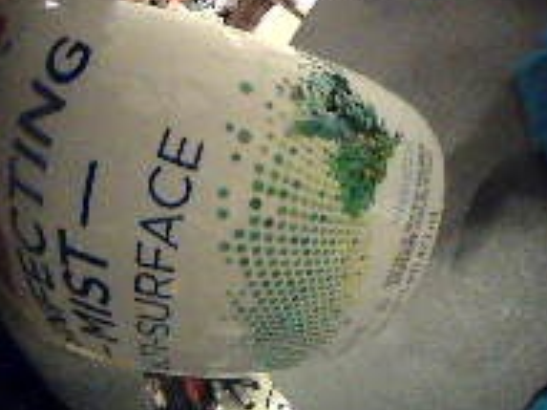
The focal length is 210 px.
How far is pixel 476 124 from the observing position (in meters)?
0.098

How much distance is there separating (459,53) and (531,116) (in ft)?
0.295

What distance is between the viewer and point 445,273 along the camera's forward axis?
12.0cm

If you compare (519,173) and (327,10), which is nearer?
(519,173)

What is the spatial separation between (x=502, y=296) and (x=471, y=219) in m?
0.058

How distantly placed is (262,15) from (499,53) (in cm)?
106.4

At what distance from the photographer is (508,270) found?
84 millimetres

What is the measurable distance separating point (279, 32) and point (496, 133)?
35.61 inches

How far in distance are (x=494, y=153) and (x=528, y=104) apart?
0.041m

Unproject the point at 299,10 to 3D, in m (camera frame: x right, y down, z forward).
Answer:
(0.062, -1.004, 0.836)

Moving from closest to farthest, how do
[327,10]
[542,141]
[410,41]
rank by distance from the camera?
[542,141], [410,41], [327,10]

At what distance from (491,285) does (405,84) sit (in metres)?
0.181

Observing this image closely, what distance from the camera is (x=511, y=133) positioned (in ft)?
0.256

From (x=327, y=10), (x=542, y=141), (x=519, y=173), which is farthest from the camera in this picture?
(x=327, y=10)

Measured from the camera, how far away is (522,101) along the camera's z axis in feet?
0.219

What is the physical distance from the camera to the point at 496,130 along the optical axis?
0.086 m

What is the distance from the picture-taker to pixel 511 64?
67 millimetres

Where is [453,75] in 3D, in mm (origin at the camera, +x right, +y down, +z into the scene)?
(142, -96, 109)

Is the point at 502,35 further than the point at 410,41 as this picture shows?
No

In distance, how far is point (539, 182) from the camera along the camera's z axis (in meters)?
0.065

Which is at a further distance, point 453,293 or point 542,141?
point 453,293

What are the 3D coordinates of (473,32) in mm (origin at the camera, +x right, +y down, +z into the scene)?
(164, -136, 86)

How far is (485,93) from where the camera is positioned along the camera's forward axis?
0.293 feet
